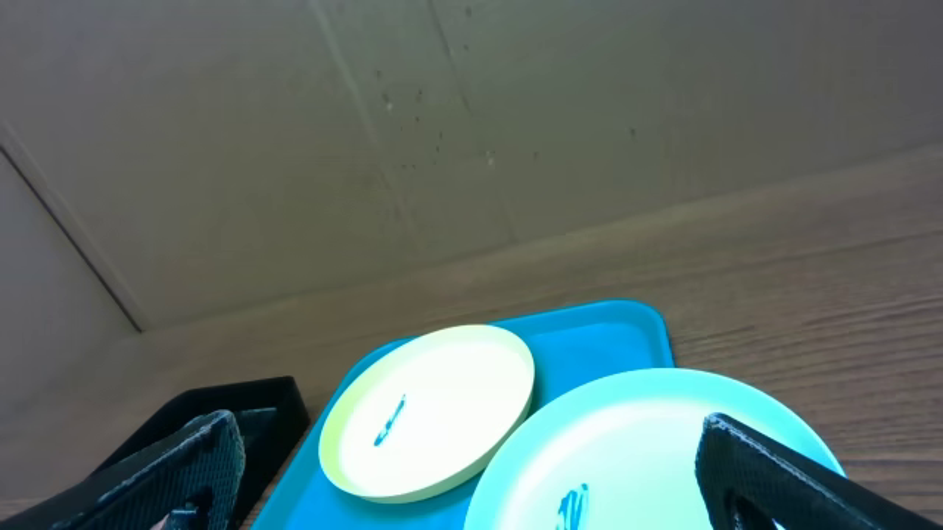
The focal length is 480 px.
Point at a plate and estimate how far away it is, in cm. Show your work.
Location: (423, 417)
Endpoints: (329, 478), (529, 353)
Span in the image = √((529 − 329)² + (478 − 353)²) = 236 px
True span ≈ 18.0 cm
Depth = focal length × true span ÷ span in the image = 480 × 18.0 ÷ 236 = 36.6 cm
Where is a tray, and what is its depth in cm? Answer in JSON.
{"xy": [597, 339], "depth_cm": 39.6}
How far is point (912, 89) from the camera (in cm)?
45.9
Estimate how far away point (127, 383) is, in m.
0.725
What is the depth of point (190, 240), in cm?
80.2
